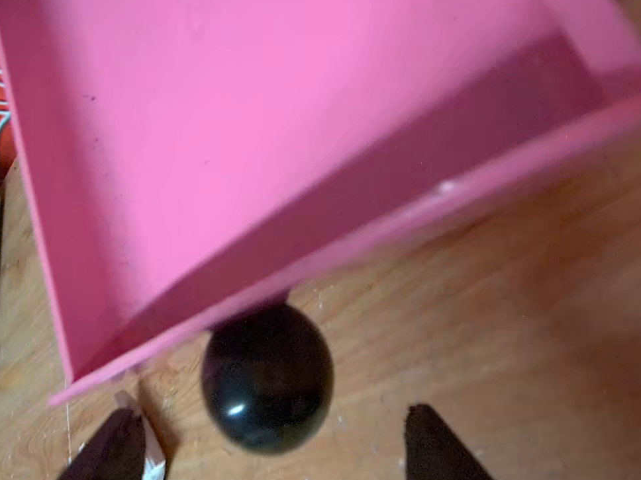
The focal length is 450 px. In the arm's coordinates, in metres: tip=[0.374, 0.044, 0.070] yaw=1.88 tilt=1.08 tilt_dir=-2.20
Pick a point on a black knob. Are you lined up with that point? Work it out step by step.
Black knob: pixel (268, 360)
Where the gripper would land if lowered straight down: (277, 431)
Offset right in the image ≈ 0.000 m
Offset up in the image ≈ 0.014 m
Image right, in the arm's axes = (cos(yaw), sin(yaw)) = (cos(1.88), sin(1.88)) = (-0.304, 0.953)
Image up, in the arm's axes = (-sin(yaw), cos(yaw)) = (-0.953, -0.304)
Move = offset right × image right + offset up × image up = 0.000 × (-0.304, 0.953) + 0.014 × (-0.953, -0.304) = (-0.013, -0.004) m
Goal = tip + move = (0.374, 0.044) + (-0.013, -0.004) = (0.361, 0.040) m
Length of the move = √((-0.013)² + (-0.004)²) = 0.014 m
Lined up (within 0.02 m)? 0.014 < 0.02, so yes
